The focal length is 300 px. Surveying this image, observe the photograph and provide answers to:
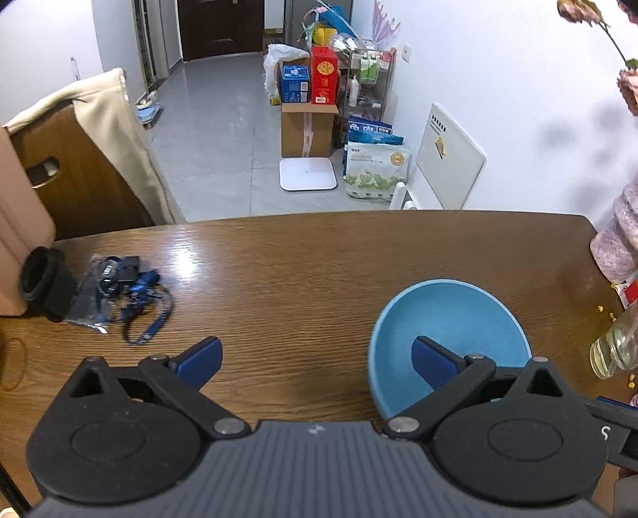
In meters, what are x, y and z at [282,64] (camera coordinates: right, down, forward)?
(-0.226, -1.249, 1.531)

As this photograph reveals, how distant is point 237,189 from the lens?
1.57 metres

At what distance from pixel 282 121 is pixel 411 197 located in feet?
2.75

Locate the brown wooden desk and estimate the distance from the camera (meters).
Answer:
(319, 271), 0.335 meters

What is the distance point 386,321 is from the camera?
0.23m

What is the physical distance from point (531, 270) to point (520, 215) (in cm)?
12.8

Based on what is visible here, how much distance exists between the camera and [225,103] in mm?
2302

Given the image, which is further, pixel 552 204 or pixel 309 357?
pixel 552 204

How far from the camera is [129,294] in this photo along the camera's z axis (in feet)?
0.89

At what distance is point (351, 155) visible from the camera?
1.38 m

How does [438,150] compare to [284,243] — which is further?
[438,150]

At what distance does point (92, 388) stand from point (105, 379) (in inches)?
0.44

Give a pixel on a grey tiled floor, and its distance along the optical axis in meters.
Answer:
(223,151), 1.807 meters

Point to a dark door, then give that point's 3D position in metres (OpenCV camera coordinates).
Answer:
[219,24], at (-1.410, -3.434, 2.997)

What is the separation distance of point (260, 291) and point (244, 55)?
4.43m

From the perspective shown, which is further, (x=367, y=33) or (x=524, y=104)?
(x=367, y=33)

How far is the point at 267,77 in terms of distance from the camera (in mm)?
1641

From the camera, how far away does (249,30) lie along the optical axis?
10.380 ft

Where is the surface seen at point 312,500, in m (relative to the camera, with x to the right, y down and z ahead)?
(-0.001, 0.040, 0.039)

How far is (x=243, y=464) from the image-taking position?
4.7 cm
